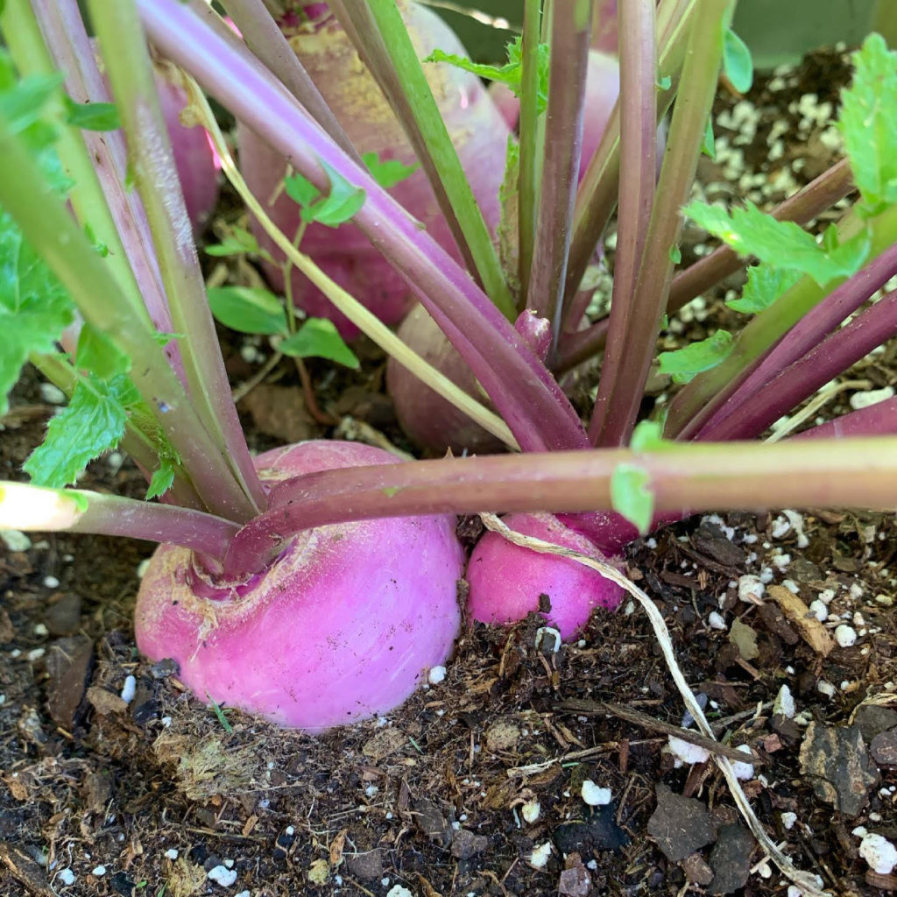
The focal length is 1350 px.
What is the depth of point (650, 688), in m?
0.296
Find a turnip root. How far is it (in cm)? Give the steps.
Location: (310, 610)
Endpoints: (144, 653), (461, 572)
Size in the image = √((461 - 144)² + (653 - 572)²) = 327 px
True size ≈ 7.2 cm
Distance = focal length × true size / size in the image = 1350 × 7.2 / 327 = 29.7 cm
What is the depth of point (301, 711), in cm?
29.7
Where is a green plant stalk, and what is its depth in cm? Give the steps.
Location: (342, 297)
Endpoints: (187, 81), (510, 448)
Size in the image = √((510 - 187)² + (448 - 81)²) = 489 px
True size ≈ 11.5 cm
Distance = focal length × true size / size in the image = 1350 × 11.5 / 489 = 31.7 cm
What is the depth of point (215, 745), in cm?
29.5
